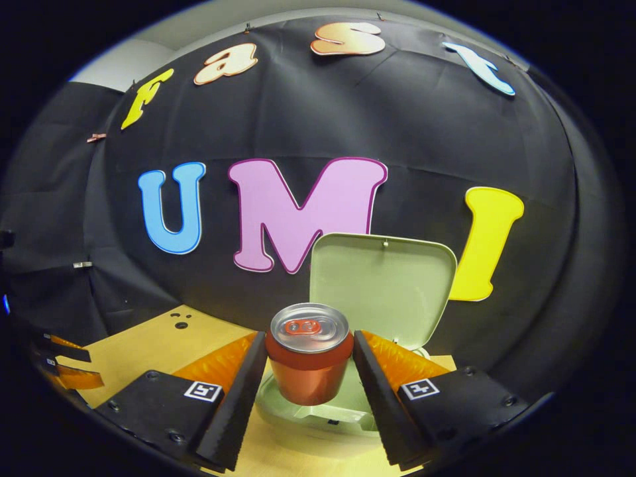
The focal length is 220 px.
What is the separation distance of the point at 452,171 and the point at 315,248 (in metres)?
0.31

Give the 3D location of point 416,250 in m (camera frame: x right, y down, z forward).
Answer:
(0.116, 0.015, 0.230)

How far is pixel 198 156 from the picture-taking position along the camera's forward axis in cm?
45.8

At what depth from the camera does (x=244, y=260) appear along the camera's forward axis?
0.52 metres

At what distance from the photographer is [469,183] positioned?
0.32 metres

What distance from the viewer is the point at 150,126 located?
1.457 ft

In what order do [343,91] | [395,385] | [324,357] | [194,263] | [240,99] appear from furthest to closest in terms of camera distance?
[194,263]
[240,99]
[343,91]
[324,357]
[395,385]

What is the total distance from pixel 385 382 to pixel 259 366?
0.238 ft

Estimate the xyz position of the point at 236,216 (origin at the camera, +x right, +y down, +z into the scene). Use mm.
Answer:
(-197, -62, 484)

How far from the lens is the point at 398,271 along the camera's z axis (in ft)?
0.81

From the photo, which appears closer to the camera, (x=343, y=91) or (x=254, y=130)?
(x=343, y=91)

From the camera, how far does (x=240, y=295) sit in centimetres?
58.3

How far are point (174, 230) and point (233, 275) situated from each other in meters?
0.24

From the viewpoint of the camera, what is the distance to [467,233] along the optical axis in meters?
0.35

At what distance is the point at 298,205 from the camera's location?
16.91 inches

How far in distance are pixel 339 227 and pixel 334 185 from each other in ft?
0.31

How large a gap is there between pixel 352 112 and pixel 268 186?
0.25m

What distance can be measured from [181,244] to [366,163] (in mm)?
562

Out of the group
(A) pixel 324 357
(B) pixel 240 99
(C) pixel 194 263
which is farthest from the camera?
(C) pixel 194 263

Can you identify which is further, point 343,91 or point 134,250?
point 134,250

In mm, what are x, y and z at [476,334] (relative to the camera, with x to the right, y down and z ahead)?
(448, 297, 409)

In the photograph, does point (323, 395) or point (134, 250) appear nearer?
point (323, 395)

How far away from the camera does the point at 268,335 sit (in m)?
0.12
